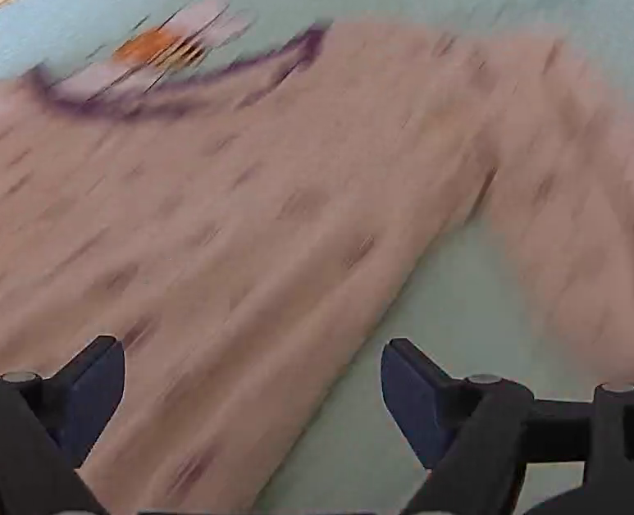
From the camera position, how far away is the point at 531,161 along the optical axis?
0.26 meters

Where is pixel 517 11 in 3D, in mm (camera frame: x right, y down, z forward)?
(151, -177, 408)

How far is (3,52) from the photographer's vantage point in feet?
1.88

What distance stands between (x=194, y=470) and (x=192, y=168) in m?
0.18

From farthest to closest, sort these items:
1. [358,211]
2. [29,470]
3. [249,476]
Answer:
[358,211]
[249,476]
[29,470]

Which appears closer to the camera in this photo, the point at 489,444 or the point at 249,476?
the point at 489,444

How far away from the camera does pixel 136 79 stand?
17.09 inches

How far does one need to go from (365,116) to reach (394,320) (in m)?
0.13

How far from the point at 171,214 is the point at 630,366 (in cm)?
22.2

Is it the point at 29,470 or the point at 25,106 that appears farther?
the point at 25,106

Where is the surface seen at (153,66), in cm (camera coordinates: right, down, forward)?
(-12.6, -14.8, 44.7)

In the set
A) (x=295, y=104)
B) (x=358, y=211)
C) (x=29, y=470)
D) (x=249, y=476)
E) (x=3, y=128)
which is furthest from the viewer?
(x=3, y=128)

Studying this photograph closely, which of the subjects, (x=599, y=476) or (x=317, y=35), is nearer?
(x=599, y=476)

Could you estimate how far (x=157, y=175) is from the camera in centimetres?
32.9

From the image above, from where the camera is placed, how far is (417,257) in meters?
0.25

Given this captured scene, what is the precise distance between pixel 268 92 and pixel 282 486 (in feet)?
0.81

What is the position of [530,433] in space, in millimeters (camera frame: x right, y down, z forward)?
(32, 27, 86)

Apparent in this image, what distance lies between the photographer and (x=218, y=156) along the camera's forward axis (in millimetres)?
330

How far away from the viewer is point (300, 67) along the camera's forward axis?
1.243 feet

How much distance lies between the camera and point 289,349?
0.23 meters

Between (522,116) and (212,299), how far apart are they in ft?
0.56

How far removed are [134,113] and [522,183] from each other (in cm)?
25.6

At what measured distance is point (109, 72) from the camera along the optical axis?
18.02 inches
